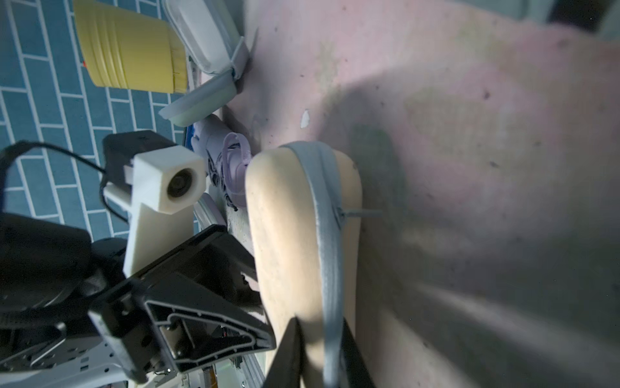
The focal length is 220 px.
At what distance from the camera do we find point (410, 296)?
0.093m

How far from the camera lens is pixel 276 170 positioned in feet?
0.265

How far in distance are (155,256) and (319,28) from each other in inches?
6.86

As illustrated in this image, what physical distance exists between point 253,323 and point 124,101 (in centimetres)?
66.4

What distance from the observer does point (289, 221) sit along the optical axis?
0.077 metres

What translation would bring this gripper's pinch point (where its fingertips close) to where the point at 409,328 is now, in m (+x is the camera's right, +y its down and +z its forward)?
(0.042, 0.001, 0.000)

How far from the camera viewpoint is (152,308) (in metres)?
0.134

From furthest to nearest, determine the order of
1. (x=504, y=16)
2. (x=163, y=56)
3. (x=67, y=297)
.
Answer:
1. (x=163, y=56)
2. (x=67, y=297)
3. (x=504, y=16)

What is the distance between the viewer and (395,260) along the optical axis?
98mm

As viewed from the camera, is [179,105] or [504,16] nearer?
[504,16]

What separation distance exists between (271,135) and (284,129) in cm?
2.5

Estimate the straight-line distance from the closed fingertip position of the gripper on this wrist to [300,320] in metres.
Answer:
0.021

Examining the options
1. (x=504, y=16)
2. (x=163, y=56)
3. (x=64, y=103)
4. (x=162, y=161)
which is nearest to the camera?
(x=504, y=16)

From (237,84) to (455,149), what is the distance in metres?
0.247

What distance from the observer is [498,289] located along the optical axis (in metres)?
0.067

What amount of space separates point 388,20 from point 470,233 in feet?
0.269

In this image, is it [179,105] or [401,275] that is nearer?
[401,275]

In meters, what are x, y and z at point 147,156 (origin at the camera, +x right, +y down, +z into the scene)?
(-0.096, -0.024, 0.126)

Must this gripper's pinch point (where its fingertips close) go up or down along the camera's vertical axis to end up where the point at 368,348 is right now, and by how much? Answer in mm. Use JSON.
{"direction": "down", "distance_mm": 25}

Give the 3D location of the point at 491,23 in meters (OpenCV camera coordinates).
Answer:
(0.051, -0.047, 0.061)

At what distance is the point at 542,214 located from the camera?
5.7cm

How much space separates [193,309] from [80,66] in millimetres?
666

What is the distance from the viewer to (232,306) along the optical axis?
0.135 m

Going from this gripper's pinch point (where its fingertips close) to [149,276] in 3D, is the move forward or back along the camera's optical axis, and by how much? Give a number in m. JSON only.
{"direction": "forward", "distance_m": 0.047}

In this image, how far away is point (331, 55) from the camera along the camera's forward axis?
0.382ft

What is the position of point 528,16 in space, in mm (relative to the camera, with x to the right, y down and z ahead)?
(55, -44, 56)
